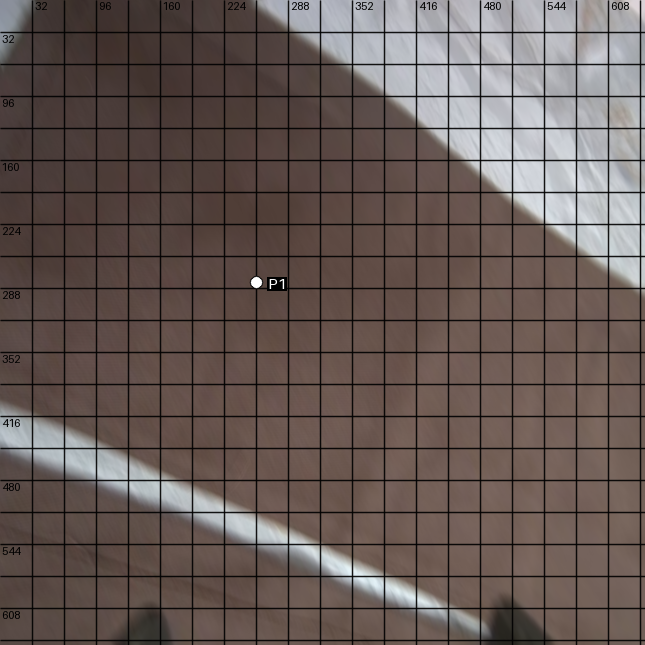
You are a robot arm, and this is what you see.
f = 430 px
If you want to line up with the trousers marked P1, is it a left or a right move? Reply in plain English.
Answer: left
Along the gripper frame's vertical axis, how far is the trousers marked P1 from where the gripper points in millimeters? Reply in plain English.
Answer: That's 30 mm up, gripper frame.
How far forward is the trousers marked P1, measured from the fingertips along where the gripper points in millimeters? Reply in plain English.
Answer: 160 mm in the pointing direction.
